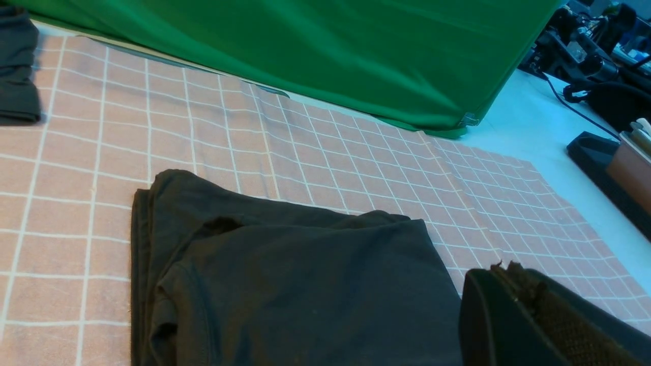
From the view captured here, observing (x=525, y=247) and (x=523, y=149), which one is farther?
(x=523, y=149)

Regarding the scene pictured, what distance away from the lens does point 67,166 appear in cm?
43.4

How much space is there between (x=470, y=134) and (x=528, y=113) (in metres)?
0.465

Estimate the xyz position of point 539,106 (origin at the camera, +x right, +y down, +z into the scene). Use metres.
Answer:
(0.691, -0.268, 1.501)

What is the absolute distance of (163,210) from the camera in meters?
0.434

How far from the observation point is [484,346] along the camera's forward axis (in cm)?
9.9

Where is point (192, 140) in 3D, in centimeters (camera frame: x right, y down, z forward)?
(-16.0, -5.8, 54.6)

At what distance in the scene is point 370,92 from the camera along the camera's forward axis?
2.650 feet

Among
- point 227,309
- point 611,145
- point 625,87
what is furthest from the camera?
point 625,87

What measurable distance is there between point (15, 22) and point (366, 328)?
20.09 inches

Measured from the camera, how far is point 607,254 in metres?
0.864

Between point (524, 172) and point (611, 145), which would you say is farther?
point (611, 145)

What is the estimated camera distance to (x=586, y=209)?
997 mm

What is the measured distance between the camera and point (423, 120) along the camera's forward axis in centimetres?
88.7

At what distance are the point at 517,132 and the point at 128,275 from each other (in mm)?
1053

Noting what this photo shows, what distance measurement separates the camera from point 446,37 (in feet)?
2.572

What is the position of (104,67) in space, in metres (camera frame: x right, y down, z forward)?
(-0.275, -0.150, 0.569)

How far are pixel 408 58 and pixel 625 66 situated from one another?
150.4 centimetres

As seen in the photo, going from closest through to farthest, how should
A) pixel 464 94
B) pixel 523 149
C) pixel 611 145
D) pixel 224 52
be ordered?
1. pixel 224 52
2. pixel 464 94
3. pixel 523 149
4. pixel 611 145

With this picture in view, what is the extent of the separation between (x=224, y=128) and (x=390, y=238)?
0.835 ft

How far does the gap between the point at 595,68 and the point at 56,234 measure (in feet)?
6.721

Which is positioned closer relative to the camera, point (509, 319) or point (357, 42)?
point (509, 319)

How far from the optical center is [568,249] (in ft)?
2.653
